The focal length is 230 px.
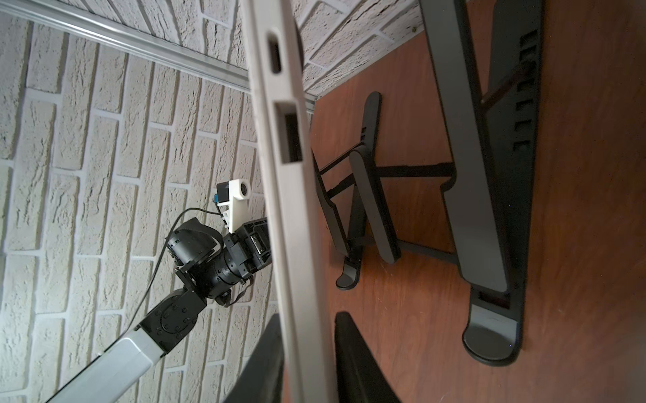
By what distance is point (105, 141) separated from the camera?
468 mm

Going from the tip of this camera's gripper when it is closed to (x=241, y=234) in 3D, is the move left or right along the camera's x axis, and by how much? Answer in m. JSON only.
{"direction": "left", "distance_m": 0.109}

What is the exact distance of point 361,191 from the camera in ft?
0.70

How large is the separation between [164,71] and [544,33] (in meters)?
0.62

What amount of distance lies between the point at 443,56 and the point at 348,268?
0.880 feet

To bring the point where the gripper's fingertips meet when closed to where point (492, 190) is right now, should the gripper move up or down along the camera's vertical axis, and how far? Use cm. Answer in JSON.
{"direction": "up", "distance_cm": 5.5}

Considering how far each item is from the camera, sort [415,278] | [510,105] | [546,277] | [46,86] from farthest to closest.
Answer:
[46,86]
[415,278]
[510,105]
[546,277]

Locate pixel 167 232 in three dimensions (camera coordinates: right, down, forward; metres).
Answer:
(-0.338, 0.073, 0.524)

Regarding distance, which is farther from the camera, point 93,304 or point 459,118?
point 93,304

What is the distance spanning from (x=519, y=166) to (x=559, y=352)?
0.11m

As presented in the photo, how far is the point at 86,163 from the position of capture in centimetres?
45.9

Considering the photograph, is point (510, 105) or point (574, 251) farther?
point (510, 105)

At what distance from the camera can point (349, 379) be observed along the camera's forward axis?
2.48 inches

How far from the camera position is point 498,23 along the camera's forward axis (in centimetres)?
18.8

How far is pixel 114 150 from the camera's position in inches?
18.68

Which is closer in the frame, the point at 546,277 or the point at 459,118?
the point at 459,118

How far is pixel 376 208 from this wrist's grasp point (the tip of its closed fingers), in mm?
131

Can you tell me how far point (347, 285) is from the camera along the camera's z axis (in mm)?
327

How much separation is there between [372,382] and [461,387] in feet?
0.60

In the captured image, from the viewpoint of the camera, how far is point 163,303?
1.146ft

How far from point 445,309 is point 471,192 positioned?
0.401 ft

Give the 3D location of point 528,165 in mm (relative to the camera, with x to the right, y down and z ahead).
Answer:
(151, -21, 158)

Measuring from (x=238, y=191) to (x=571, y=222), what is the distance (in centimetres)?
36.6

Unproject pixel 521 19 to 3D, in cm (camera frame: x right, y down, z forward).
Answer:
(16.1, -12.9, 17.4)

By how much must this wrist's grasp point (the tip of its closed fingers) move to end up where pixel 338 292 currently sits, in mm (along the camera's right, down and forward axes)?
(40, 87, 261)

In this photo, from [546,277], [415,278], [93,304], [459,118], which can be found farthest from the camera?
[93,304]

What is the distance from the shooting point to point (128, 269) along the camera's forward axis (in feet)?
1.64
